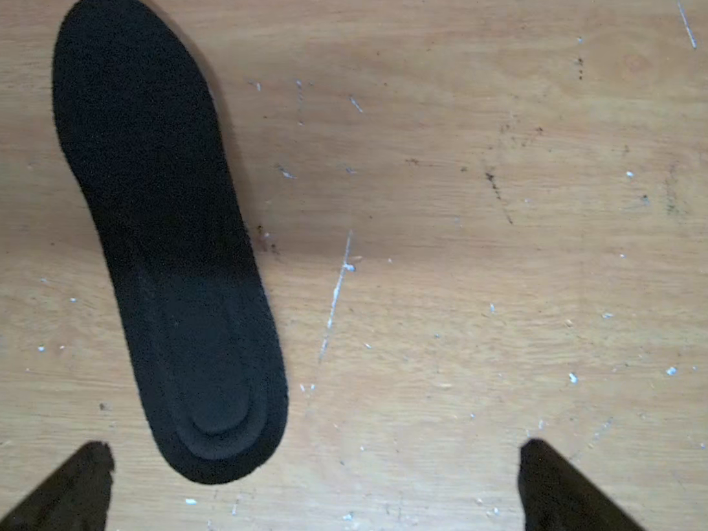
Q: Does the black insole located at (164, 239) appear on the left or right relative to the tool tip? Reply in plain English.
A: To center on the black insole located at (164, 239), the arm must translate left.
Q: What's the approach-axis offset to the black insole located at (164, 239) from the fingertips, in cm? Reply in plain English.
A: The approach-axis offset between the TCP and the black insole located at (164, 239) is 12.1 cm.
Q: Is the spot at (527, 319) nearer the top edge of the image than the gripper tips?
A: Yes.
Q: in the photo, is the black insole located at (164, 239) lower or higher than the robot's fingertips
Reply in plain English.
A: In the photo, the black insole located at (164, 239) appears higher than the robot's fingertips.
